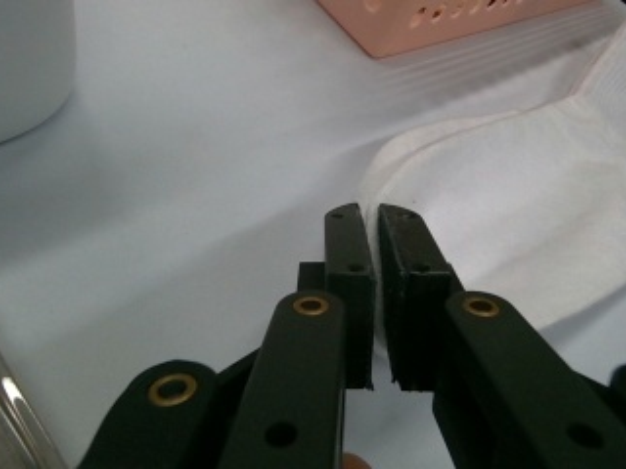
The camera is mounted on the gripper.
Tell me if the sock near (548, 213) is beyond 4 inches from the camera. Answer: yes
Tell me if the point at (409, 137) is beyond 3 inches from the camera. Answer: yes
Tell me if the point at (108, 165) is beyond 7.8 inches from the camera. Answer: no
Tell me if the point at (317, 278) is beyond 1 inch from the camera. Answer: yes
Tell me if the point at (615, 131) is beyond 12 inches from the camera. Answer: no
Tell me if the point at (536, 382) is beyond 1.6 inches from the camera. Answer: yes
